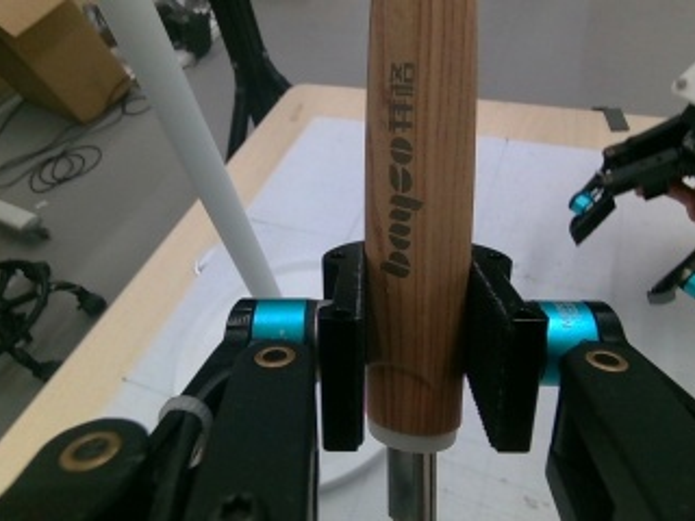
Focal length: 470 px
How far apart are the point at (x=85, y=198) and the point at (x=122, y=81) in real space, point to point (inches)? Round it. Roughly 26 in in a straight line.
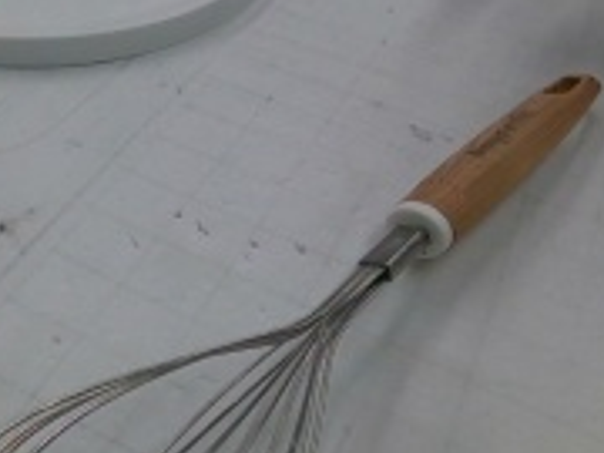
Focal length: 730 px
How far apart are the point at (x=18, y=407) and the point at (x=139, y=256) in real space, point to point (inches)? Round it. Roughly 2 in in a straight line.
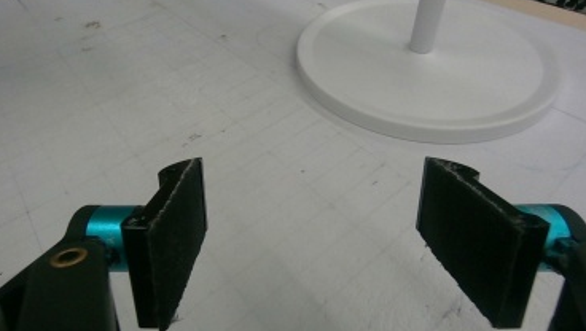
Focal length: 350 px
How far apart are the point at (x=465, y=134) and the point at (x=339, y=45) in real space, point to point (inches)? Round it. Roughly 5 in in a straight line.
